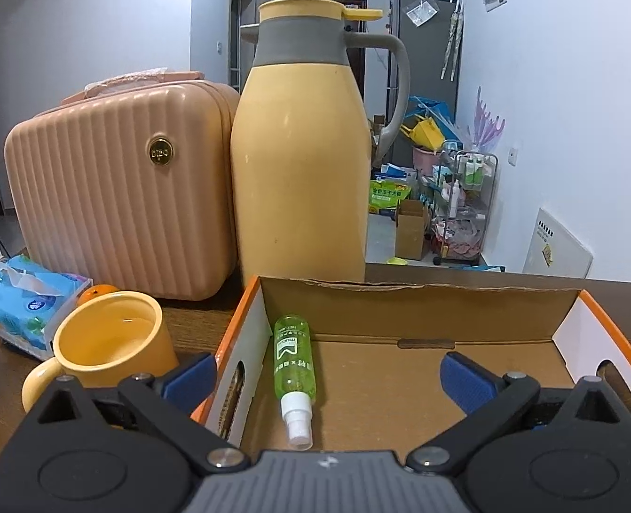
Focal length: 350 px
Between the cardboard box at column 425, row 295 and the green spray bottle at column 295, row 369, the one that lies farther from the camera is the cardboard box.
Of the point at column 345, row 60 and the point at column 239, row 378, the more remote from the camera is the point at column 345, row 60.
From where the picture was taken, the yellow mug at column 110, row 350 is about 10 inches away.
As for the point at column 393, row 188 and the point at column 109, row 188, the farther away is the point at column 393, row 188.
